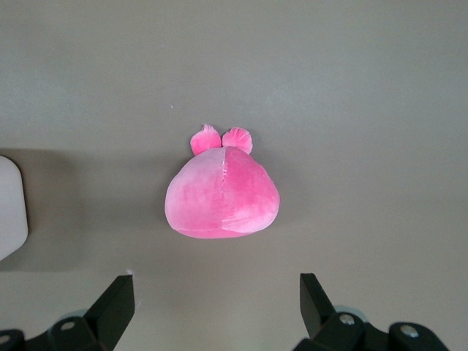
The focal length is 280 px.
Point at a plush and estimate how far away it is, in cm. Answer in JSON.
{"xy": [221, 197], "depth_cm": 42.4}
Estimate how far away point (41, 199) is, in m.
0.566
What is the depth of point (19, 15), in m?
0.503
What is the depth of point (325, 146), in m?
0.543
